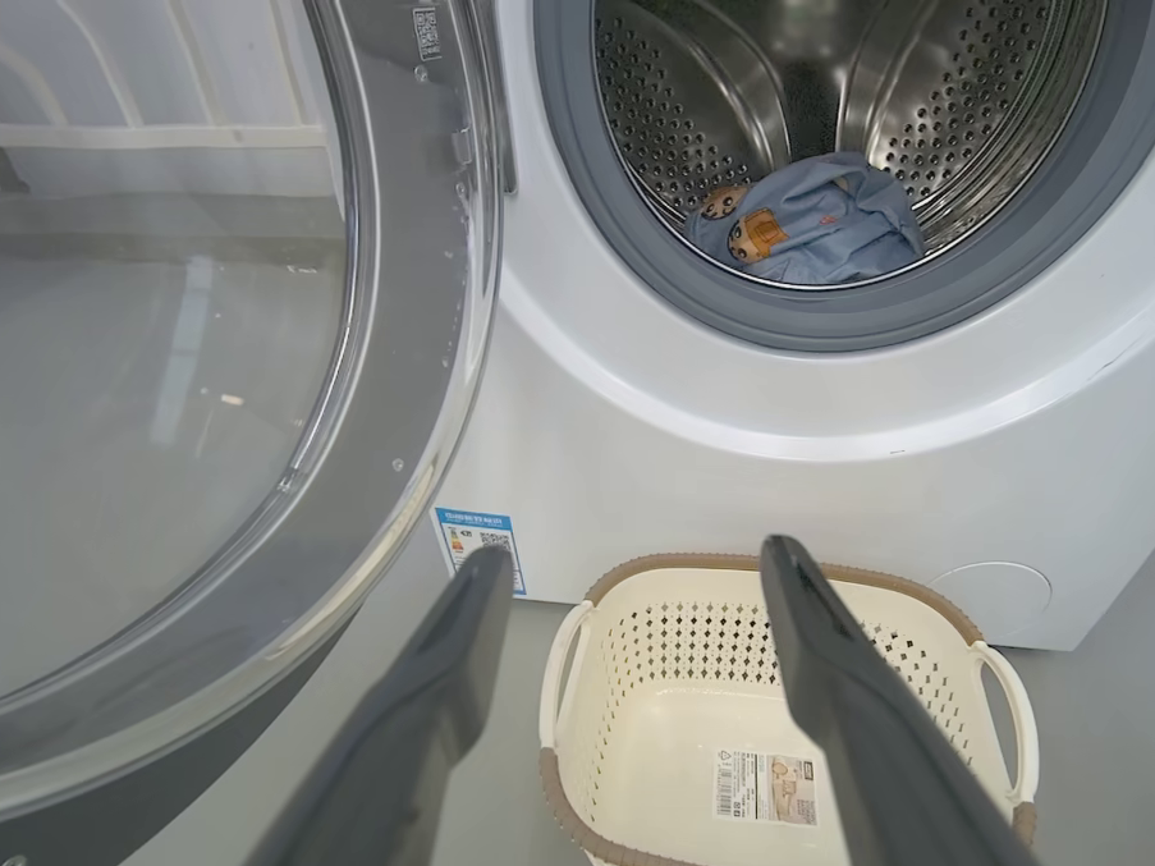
The paper label located at <761, 782> — real length (cm)? Reply in plain English. Answer: Maybe 7.6 centimeters.
Work out how far the paper label located at <761, 782> is from the camera's viewpoint. Give it in cm. Reply in plain English. Answer: Depth: 47.4 centimeters.
